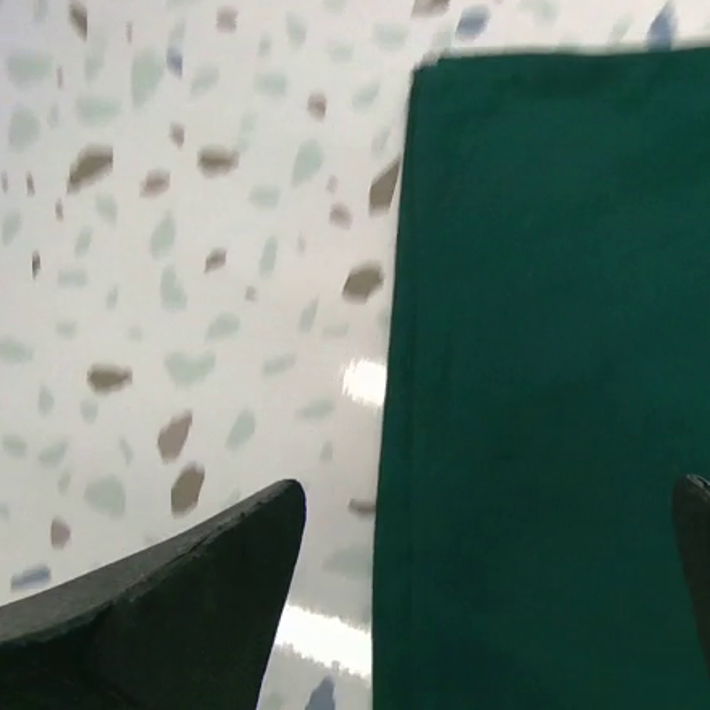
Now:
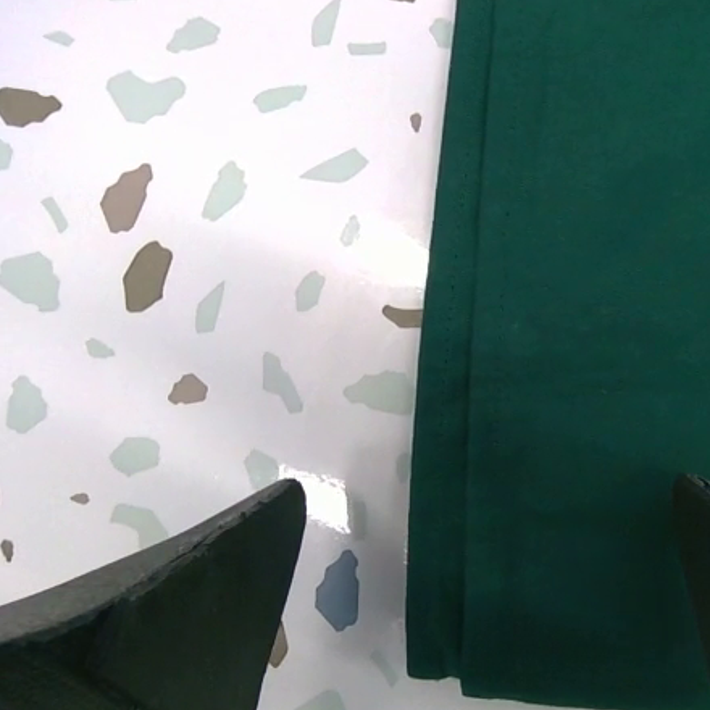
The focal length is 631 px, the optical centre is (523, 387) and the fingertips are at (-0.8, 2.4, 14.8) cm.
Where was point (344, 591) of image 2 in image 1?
[324, 709]
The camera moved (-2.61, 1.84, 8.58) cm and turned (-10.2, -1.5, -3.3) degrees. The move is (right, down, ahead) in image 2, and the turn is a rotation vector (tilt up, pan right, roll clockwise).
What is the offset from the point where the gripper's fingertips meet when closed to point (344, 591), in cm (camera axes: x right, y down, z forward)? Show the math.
Same point in image 1: (324, 709)
Lens distortion: small, but there's too little parallax to triangulate reliably
Estimated depth: about 17.0 cm
Right of the camera = (x - centre x) * depth / focal length = (344 - 523) * 17.0 / 631 = -4.8 cm
Down from the camera = (y - centre y) * depth / focal length = (591 - 387) * 17.0 / 631 = 5.5 cm
From the fingertips = (right, down, depth) - fingertips = (-4.8, 5.5, 17.0) - (-0.8, 2.4, 14.8) = (-4.0, 3.1, 2.2) cm
Would closing now pinch that exact spot? no
